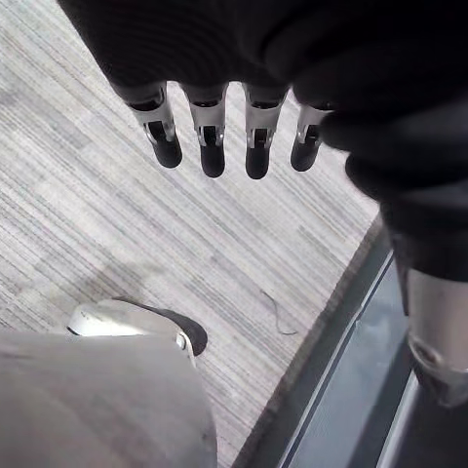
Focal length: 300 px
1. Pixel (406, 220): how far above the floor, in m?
0.526m.
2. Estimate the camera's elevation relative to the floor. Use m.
0.573m.
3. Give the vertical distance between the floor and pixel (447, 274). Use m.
0.525m.
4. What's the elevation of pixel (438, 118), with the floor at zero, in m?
0.543m.
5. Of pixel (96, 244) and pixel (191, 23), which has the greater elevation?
Pixel (191, 23).
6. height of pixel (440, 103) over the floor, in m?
0.544m.
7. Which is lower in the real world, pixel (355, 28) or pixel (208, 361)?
Pixel (208, 361).
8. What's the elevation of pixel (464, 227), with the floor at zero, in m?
0.534m.
